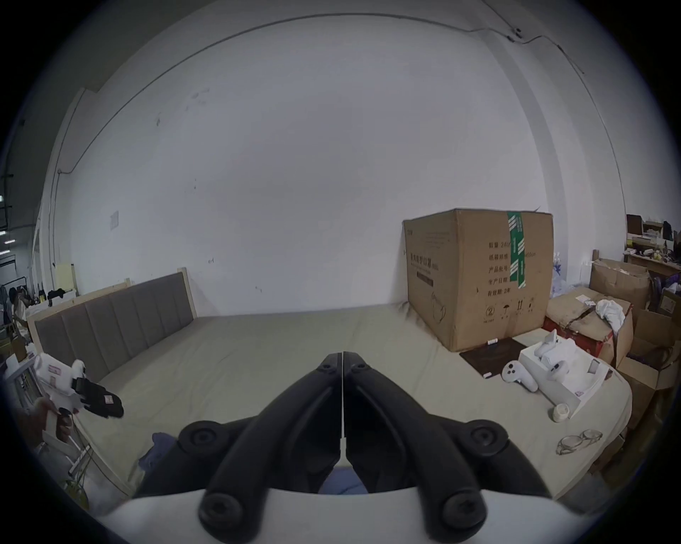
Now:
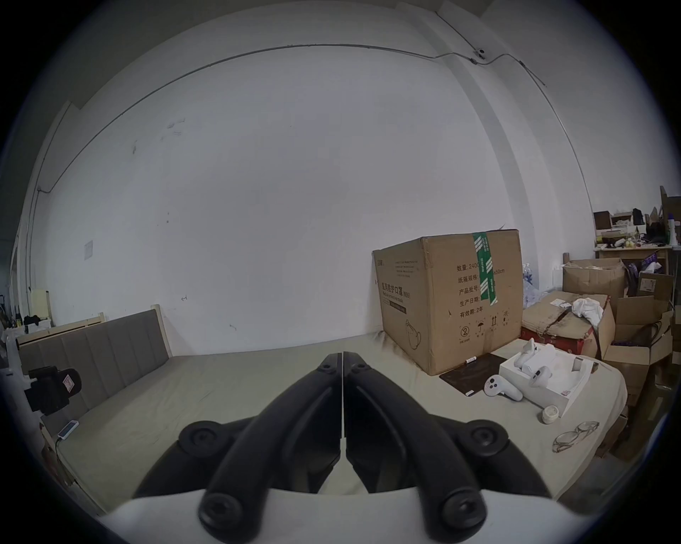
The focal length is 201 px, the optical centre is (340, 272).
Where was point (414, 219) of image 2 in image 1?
[447, 191]
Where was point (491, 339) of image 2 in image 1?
[514, 323]
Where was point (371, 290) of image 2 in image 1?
[399, 260]
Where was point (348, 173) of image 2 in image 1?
[381, 140]
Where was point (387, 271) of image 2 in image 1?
[417, 242]
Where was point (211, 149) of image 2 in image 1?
[238, 115]
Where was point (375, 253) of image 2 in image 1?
[405, 222]
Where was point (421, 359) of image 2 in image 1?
[444, 334]
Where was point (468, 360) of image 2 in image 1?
[490, 342]
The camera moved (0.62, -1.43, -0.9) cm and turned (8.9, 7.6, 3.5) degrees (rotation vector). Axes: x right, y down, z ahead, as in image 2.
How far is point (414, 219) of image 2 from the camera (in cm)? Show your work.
Same point in image 1: (447, 191)
Lens distortion: too large to triangulate
Depth ≈ 124.4 cm
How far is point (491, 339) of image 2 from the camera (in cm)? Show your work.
Same point in image 1: (514, 323)
Lens distortion: too large to triangulate
Depth ≈ 64.3 cm
